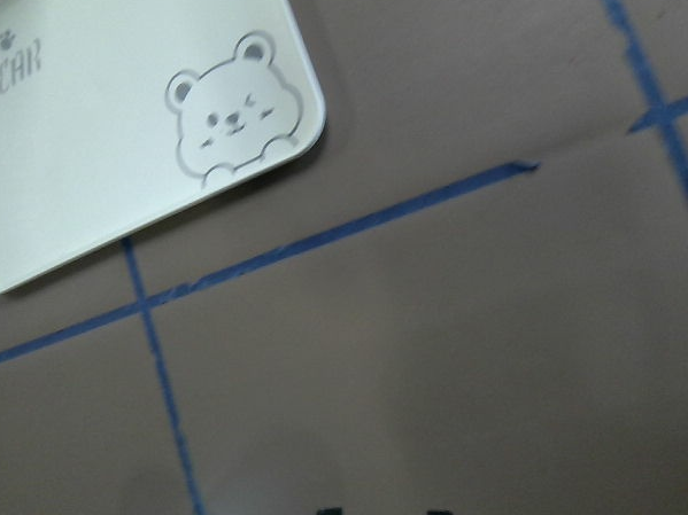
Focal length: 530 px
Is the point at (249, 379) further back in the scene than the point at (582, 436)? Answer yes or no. yes
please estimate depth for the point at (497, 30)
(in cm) 34.7
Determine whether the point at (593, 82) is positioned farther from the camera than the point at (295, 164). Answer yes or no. no
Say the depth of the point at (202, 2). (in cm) 42.2
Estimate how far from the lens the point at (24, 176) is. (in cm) 48.2
